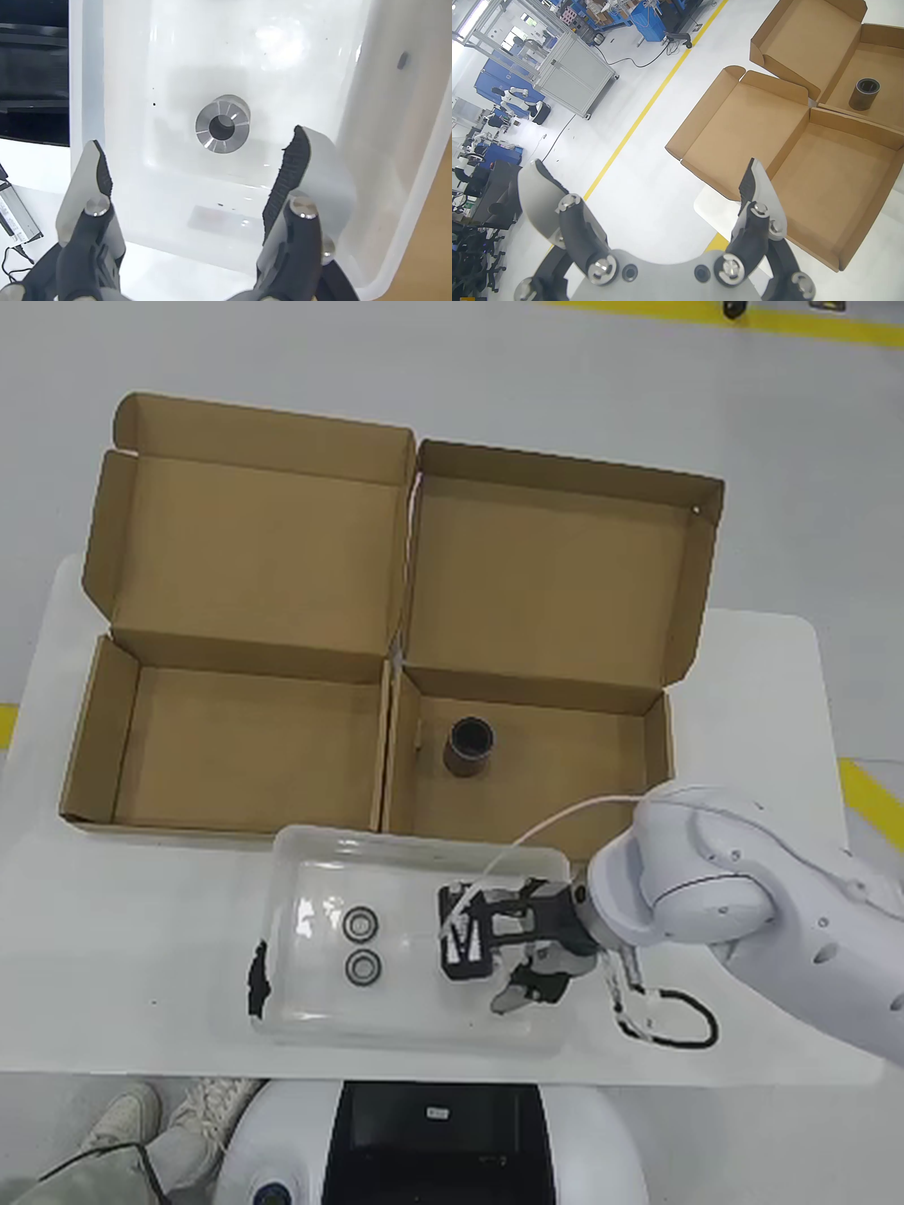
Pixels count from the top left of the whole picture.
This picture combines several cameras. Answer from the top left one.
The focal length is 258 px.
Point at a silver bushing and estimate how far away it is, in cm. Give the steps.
Position in the image: (222, 130)
Edge pixels: (196, 124), (248, 124)
Size in pixels = 248 - 196 = 52 px
True size: about 3.7 cm
Distance = focal length * true size / size in pixels = 258 * 3.7 / 52 = 18.4 cm
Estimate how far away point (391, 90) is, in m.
0.151
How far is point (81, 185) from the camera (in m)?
0.096
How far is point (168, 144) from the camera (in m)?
0.244
